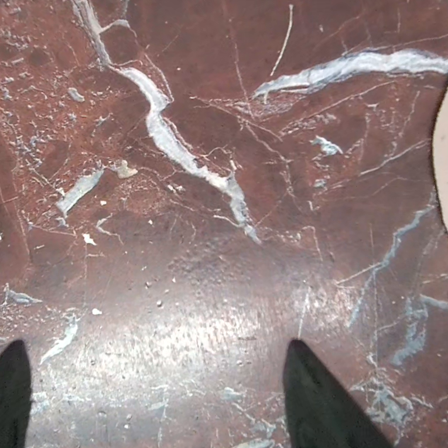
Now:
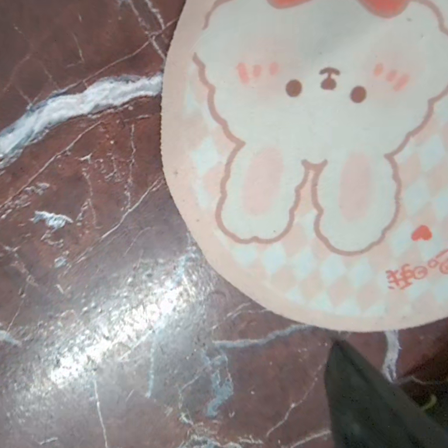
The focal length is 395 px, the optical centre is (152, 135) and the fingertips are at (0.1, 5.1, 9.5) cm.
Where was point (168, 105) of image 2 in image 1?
out of view
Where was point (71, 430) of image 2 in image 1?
[270, 332]
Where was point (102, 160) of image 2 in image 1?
[384, 111]
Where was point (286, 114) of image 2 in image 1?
out of view
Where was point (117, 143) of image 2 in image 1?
[401, 102]
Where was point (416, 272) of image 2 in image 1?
out of view
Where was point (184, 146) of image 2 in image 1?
out of view
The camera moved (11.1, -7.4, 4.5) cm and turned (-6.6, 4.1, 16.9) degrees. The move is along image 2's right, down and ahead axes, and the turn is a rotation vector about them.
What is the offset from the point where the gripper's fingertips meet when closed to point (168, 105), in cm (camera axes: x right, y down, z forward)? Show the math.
Same point in image 1: out of view, so can't triangulate
Depth ≈ 15.0 cm
Right of the camera = (x - centre x) × depth / focal length = (168 - 152) × 15.0 / 395 = 0.6 cm
Down from the camera = (y - centre y) × depth / focal length = (105 - 135) × 15.0 / 395 = -1.1 cm
Offset = (right, down, depth) - fingertips = (0.6, -1.1, 15.0) - (0.1, 5.1, 9.5) = (0.5, -6.2, 5.5) cm
Would the fingertips close on that exact spot? no
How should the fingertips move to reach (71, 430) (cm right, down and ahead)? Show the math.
Same point in image 1: (270, 332)
Lens distortion: small
Corrected for the turn = (270, 332) rotated by (6.6, -4.1, -16.9) degrees = (278, 240)
Disparity in x = 278 - 71 = 207 px
Pixels from centre = 278 - 152 = 126 px
Depth = (focal length × move right - pixels from centre × move ahead) / disparity = (395 × 11.1 - 126 × 4.5) / 207 = (4384.5 - 567) / 207 = 3817.5 / 207 = 18.4 cm
Right of the camera ≈ -3.8 cm
Down from the camera ≈ 12.8 cm
Offset = (right, down, depth) - fingertips = (-3.8, 12.8, 18.4) - (0.1, 5.1, 9.5) = (-3.9, 7.7, 8.9) cm
Would the fingertips close on that exact spot? no
